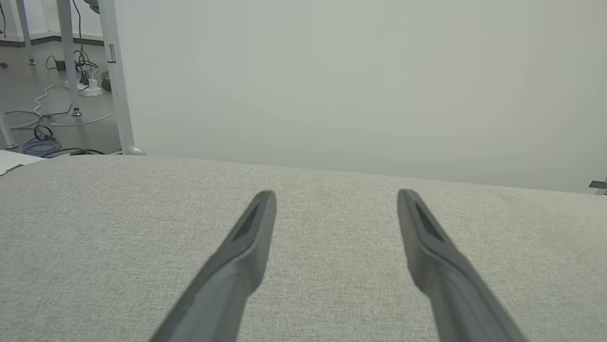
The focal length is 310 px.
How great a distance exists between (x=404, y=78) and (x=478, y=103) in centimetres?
18.0

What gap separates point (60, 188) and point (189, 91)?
347 millimetres

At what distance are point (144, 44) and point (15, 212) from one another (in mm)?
404

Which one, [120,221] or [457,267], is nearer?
[457,267]

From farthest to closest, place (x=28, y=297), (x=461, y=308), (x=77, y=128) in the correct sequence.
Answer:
(x=77, y=128)
(x=28, y=297)
(x=461, y=308)

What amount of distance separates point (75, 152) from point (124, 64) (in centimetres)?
68.4

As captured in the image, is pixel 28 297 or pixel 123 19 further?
pixel 123 19

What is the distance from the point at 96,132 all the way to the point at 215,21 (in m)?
1.029

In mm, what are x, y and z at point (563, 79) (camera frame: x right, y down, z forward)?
(562, -198, 620)

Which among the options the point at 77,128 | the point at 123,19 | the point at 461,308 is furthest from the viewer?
the point at 77,128

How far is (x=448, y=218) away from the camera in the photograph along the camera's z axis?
0.368 metres

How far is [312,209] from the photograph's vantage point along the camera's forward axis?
0.355m

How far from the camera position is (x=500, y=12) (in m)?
0.561

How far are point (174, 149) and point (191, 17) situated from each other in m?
0.284

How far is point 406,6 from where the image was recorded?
561 millimetres

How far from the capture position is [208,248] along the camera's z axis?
0.285 meters

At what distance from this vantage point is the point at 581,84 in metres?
0.625

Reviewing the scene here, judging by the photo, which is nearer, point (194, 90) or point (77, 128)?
point (194, 90)

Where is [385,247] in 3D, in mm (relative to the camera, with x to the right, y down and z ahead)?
(83, 77, 307)

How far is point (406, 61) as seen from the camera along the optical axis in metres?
0.610

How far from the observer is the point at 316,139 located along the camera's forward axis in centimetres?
69.6

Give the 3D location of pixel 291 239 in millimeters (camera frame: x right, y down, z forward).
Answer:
(-12, 68, 305)

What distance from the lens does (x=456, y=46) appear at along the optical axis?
0.594 meters
